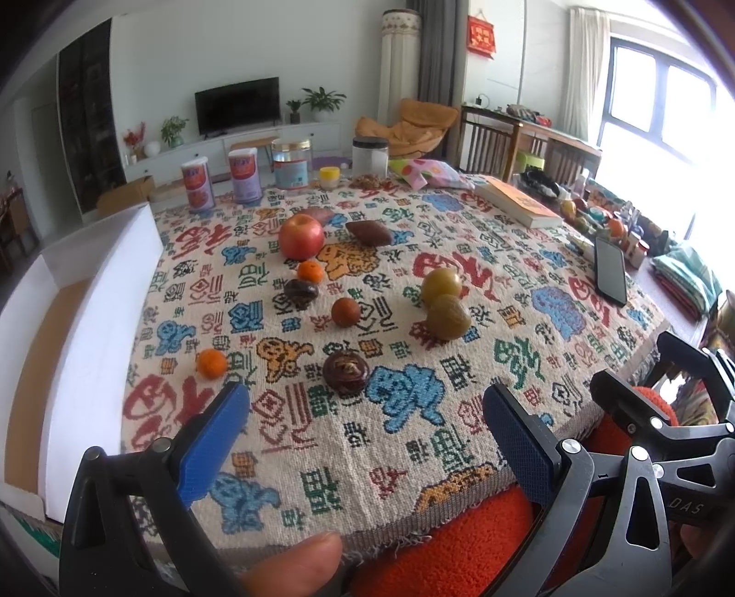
In the depth comparison of the spot at pixel x=235, y=135 and the patterned cloth at pixel x=494, y=307, the closer one is the patterned cloth at pixel x=494, y=307.
The spot at pixel x=333, y=98 lies at a distance from the patterned cloth at pixel x=494, y=307 of about 291.4 centimeters.
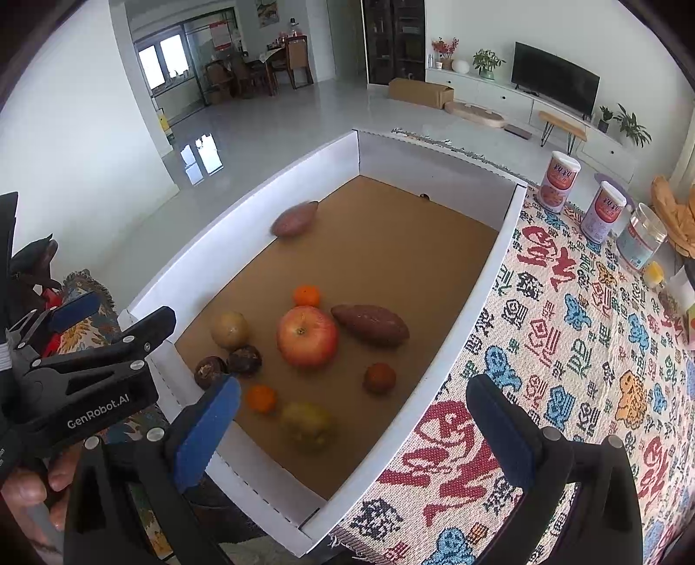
In the depth comparison of the spot at pixel x=496, y=443 and the spot at pixel x=578, y=243, the closer one is the spot at pixel x=496, y=443.
The spot at pixel x=268, y=77 lies at a distance from the sweet potato at pixel x=371, y=324 of about 423.4 centimeters.
